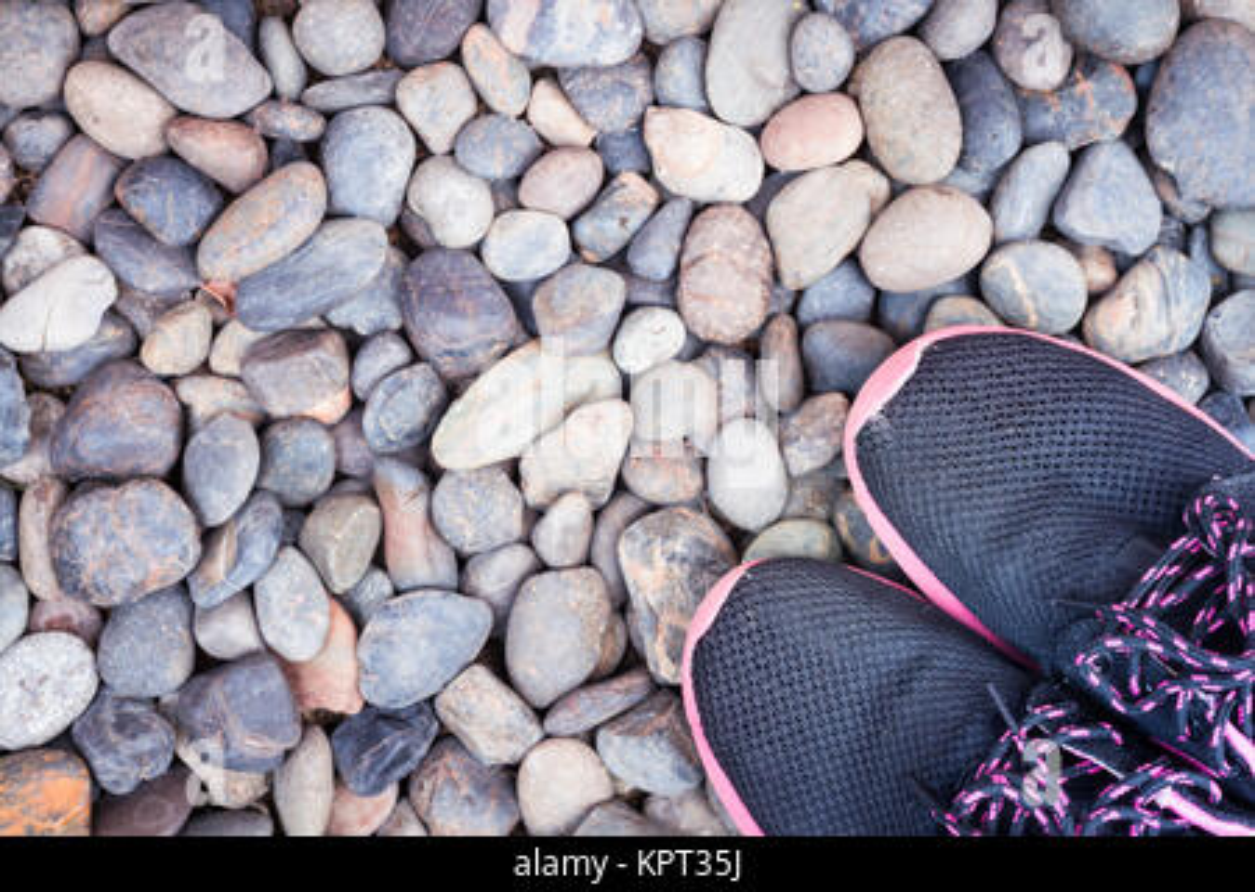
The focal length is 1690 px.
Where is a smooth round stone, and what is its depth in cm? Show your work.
Pixel: (670, 581)
Edges: (653, 675), (684, 508)
Apparent size = sqrt((684 - 653)^2 + (675 - 508)^2) = 170 px
True size ≈ 5.3 cm
Depth = focal length * true size / apparent size = 1690 * 5.3 / 170 = 52.7 cm
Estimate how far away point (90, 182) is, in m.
0.512
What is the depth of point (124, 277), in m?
0.513
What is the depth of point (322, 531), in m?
0.521
